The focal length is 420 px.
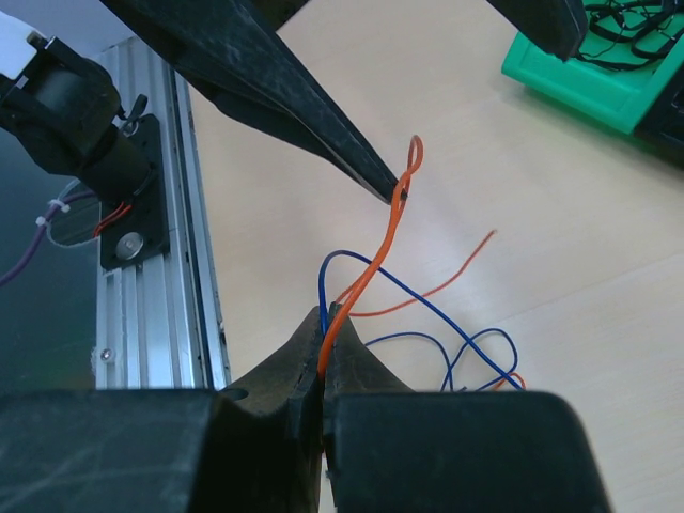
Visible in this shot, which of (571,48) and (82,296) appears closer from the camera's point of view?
(571,48)

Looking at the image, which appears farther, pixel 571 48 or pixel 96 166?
pixel 96 166

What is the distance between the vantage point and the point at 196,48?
0.102m

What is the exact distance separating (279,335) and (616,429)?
0.232 meters

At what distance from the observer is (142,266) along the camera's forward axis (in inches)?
15.86

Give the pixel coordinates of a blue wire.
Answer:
(322, 294)

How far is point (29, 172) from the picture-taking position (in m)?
0.521

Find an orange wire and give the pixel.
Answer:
(378, 260)

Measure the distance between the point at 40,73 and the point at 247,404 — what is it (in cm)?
37.5

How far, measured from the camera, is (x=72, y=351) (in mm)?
380

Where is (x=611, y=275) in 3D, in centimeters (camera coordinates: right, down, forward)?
(18.7, 1.1, 29.2)

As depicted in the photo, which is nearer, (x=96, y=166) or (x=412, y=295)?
(x=412, y=295)

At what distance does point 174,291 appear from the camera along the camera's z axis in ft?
1.233

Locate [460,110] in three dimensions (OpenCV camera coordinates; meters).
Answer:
(0.109, -0.140, 0.395)

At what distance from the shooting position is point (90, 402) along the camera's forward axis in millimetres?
33

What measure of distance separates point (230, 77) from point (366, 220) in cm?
23.7

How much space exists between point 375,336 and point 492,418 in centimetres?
28.4

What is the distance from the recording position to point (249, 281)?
36.1 centimetres

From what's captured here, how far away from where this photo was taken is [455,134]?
38.3 centimetres
